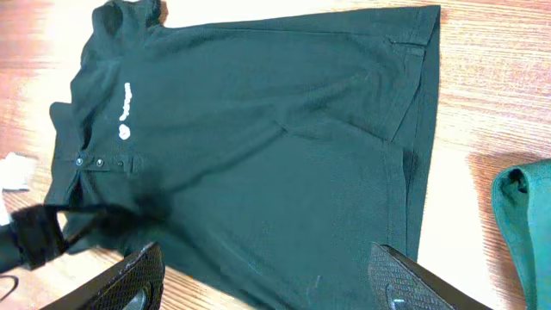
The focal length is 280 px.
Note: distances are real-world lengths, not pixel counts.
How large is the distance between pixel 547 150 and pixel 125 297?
376 mm

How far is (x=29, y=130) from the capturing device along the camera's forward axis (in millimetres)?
544

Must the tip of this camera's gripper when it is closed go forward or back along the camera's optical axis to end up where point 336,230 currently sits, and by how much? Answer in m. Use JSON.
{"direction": "forward", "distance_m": 0.245}

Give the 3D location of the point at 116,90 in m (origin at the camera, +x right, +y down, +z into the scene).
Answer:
(-0.265, -0.107, 0.470)

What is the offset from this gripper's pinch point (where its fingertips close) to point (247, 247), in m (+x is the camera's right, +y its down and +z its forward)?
(-0.034, 0.092, 0.284)

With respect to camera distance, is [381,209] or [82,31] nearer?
[381,209]

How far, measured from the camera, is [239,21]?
0.396m

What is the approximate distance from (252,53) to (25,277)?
0.600 meters

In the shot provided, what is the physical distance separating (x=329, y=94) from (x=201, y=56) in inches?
7.97

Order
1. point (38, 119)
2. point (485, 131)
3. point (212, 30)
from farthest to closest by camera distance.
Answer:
point (38, 119) > point (212, 30) > point (485, 131)

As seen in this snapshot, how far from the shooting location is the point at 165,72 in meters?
0.437

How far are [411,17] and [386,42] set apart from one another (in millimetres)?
37

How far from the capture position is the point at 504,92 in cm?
29.0

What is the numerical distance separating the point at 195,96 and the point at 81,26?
0.294 meters

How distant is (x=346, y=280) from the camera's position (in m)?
0.334

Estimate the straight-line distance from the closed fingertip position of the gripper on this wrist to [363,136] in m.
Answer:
0.267

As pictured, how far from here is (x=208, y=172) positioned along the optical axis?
1.322 ft

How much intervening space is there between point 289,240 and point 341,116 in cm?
17.0

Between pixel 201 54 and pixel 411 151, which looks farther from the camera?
pixel 201 54

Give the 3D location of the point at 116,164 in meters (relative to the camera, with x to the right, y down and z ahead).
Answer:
(-0.257, 0.016, 0.457)

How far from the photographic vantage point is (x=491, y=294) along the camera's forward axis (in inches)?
11.26

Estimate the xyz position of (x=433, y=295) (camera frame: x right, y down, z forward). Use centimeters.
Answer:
(3.5, 3.1, 6.1)

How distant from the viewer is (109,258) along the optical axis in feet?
1.512

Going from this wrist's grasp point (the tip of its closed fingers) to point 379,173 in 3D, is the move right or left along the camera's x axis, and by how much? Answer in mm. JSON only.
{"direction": "right", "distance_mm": 124}

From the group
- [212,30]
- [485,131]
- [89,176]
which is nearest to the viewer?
[485,131]

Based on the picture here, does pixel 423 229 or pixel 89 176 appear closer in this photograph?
pixel 423 229

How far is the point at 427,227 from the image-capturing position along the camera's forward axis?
308 mm
